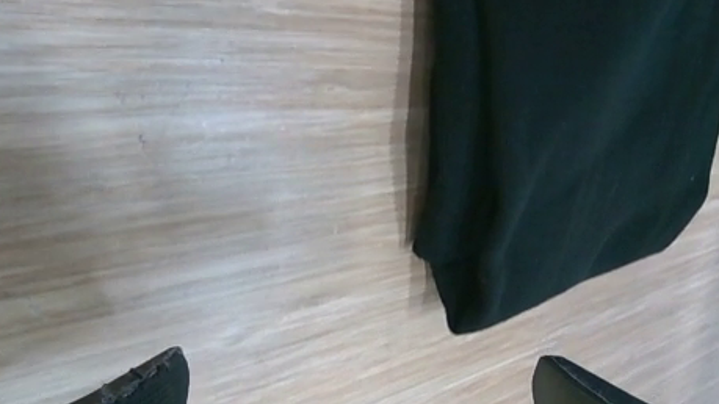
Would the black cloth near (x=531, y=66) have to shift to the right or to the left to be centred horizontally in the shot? left
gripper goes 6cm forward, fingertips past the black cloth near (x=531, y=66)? No
